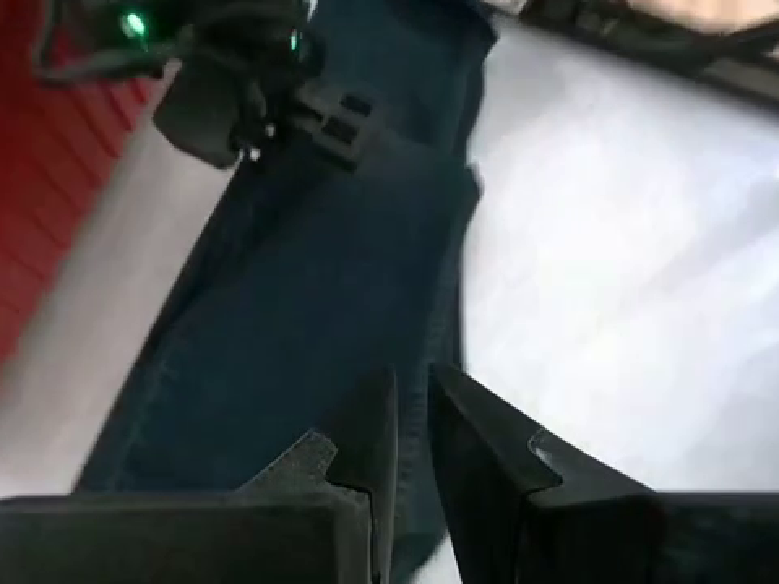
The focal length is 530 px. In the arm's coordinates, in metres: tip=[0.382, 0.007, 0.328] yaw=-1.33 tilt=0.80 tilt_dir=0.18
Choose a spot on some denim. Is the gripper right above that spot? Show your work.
Denim: pixel (312, 302)
Going straight down, the gripper lands at: (349, 508)
Offset right in the picture ≈ -0.033 m
Offset up in the picture ≈ 0.158 m
Picture right, in the arm's axes = (cos(yaw), sin(yaw)) = (cos(-1.33), sin(-1.33)) = (0.238, -0.971)
Picture up, in the arm's axes = (-sin(yaw), cos(yaw)) = (0.971, 0.238)
Move = offset right × picture right + offset up × picture up = -0.033 × (0.238, -0.971) + 0.158 × (0.971, 0.238) = (0.146, 0.070) m
Target = tip + move = (0.382, 0.007) + (0.146, 0.070) = (0.528, 0.077) m
Distance to move = √(0.146² + 0.070²) = 0.162 m
Lined up (within 0.02 m)? 0.162 ≥ 0.02, so no
